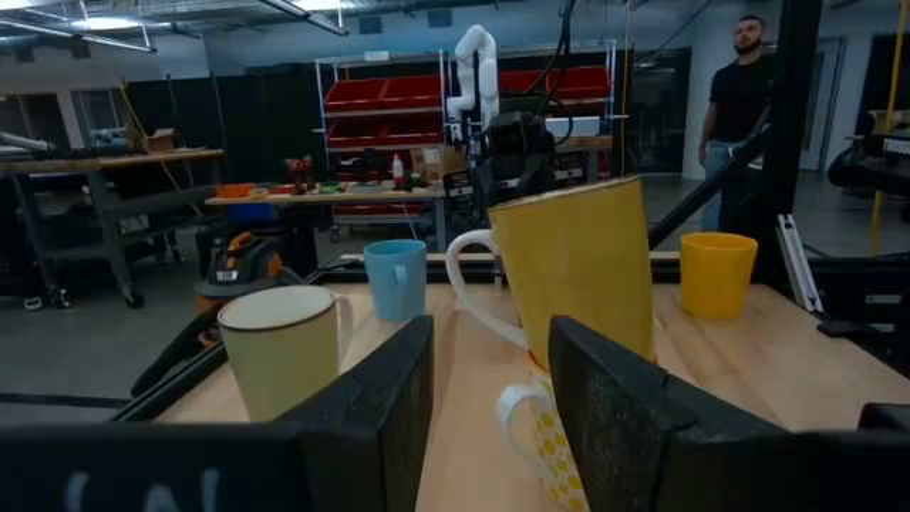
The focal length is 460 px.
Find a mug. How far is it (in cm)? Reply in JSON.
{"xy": [395, 256], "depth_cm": 60.5}
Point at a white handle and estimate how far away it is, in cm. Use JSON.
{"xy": [516, 393], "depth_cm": 30.0}
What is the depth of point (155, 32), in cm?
515.1
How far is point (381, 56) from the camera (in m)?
5.00
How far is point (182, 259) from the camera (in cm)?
462.9
